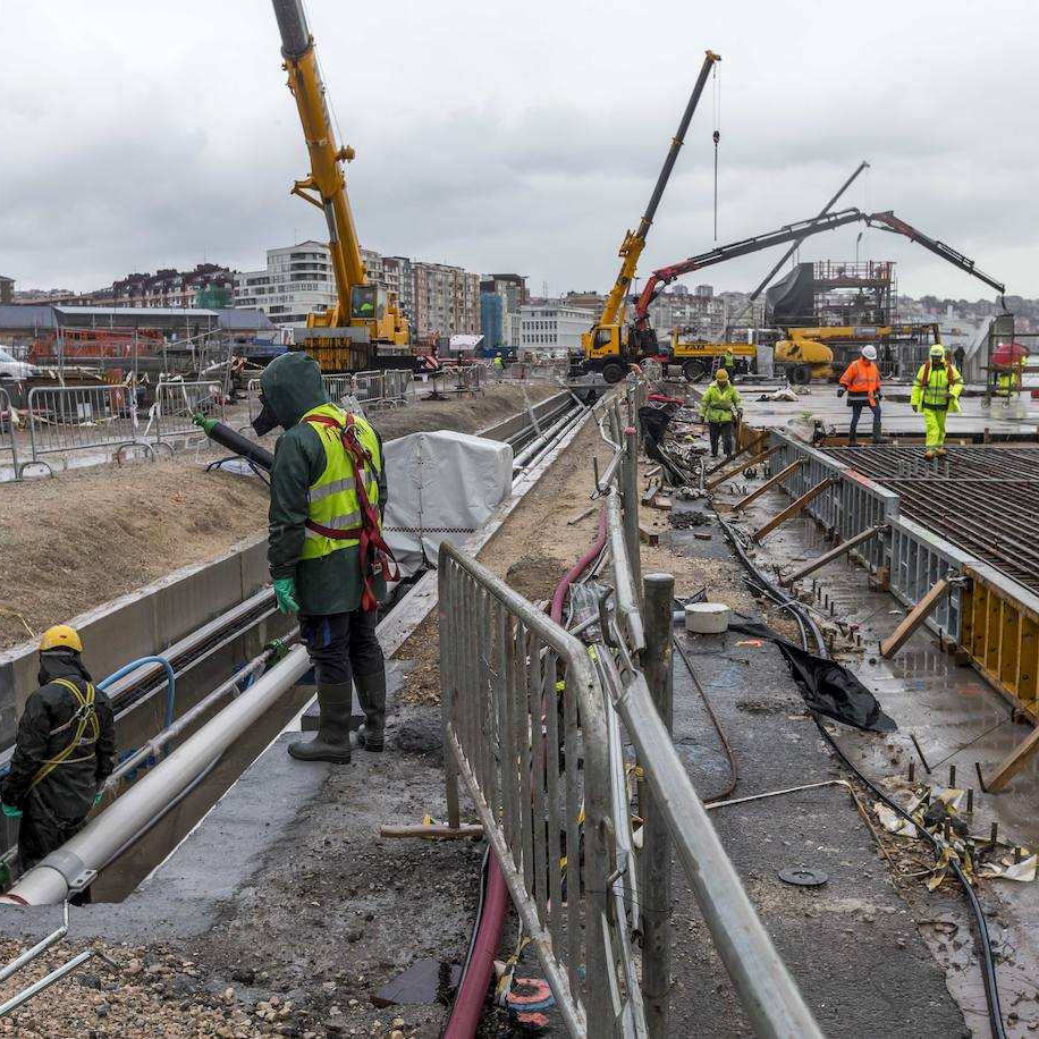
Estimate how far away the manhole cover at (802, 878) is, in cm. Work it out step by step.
Opposite edges: (777, 872), (827, 882)
Actual size ≈ 20.0 cm
Size in pixels = √((827 - 777)² + (882 - 872)²) = 51 px
Focal length ≈ 1150 px
Depth = focal length × actual size / size in pixels = 1150 × 20.0 / 51 = 451.0 cm
